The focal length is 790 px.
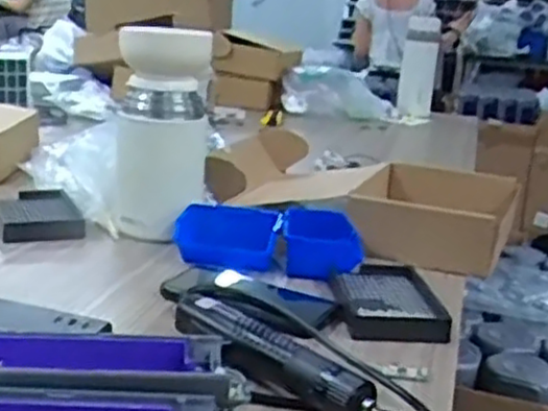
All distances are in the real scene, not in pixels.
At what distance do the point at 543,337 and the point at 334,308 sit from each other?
0.451 metres

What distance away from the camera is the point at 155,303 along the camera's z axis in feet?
2.523

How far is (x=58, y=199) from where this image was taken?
1.033 metres

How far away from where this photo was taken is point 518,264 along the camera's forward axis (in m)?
1.402

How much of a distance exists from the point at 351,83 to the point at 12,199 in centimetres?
130.1

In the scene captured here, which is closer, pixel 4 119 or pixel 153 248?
pixel 153 248

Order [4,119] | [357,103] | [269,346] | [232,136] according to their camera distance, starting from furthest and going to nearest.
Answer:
[357,103], [232,136], [4,119], [269,346]

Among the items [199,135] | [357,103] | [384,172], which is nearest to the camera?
[199,135]

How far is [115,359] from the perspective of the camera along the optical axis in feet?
1.755

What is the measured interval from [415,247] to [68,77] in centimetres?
130.8

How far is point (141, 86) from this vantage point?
943 mm

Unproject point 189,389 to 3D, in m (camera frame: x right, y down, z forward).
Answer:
(-0.050, 0.109, 0.468)

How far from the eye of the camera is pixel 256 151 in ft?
4.096

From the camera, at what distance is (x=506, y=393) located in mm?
919

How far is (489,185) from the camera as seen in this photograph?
1.092 metres

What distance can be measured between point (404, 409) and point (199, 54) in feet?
1.677

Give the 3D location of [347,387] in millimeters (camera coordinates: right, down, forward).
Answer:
(51, 126, 551)

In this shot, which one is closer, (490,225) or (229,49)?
(490,225)

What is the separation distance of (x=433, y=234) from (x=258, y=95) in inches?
58.46

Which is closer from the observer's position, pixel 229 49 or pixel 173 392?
pixel 173 392

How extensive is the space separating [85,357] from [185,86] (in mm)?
496

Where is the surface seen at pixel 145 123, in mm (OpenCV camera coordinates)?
(-145, -93, 897)

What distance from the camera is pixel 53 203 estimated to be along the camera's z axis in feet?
3.359
